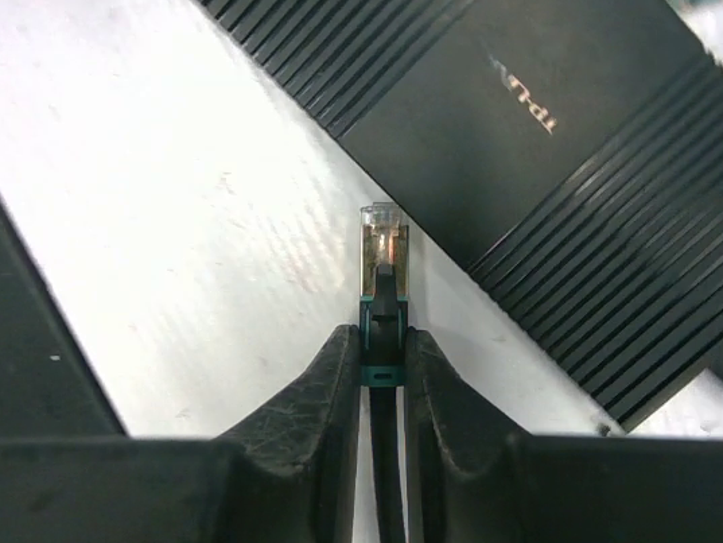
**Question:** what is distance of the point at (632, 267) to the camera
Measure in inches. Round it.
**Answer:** 5 in

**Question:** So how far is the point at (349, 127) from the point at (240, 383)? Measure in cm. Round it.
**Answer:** 8 cm

